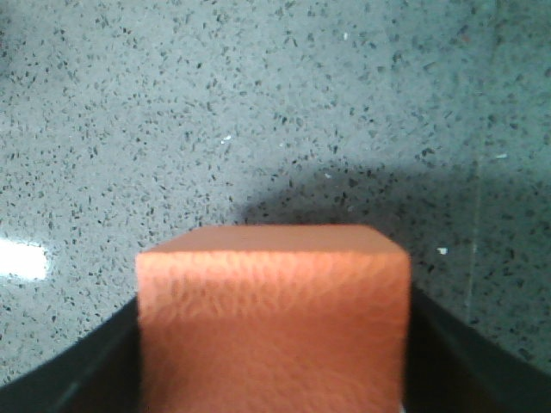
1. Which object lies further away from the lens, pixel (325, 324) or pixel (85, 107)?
Comparing pixel (325, 324) with pixel (85, 107), the object at greater depth is pixel (85, 107).
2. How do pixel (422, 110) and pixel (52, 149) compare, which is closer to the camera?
Between pixel (52, 149) and pixel (422, 110), the nearer to the camera turns out to be pixel (422, 110).
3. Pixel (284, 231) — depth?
The camera sees pixel (284, 231) at a depth of 5.0 inches.
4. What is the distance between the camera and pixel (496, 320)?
From the viewpoint of this photo, pixel (496, 320) is 5.7 inches away.
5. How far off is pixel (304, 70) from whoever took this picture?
The distance between the lens and pixel (304, 70) is 6.4 inches.
